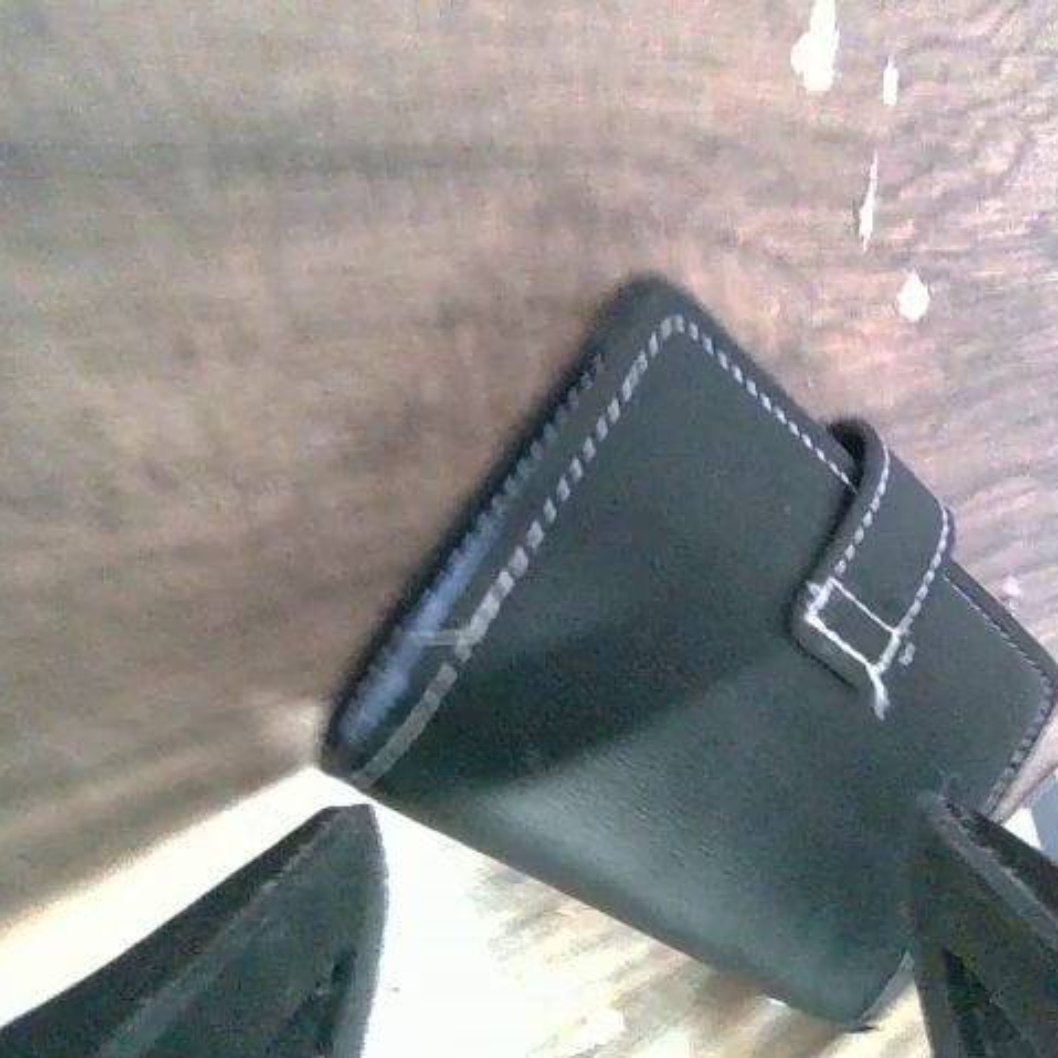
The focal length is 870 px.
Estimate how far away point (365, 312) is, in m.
0.106
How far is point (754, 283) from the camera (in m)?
0.137
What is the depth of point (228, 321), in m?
0.098
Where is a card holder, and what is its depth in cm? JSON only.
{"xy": [672, 679], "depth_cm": 11.1}
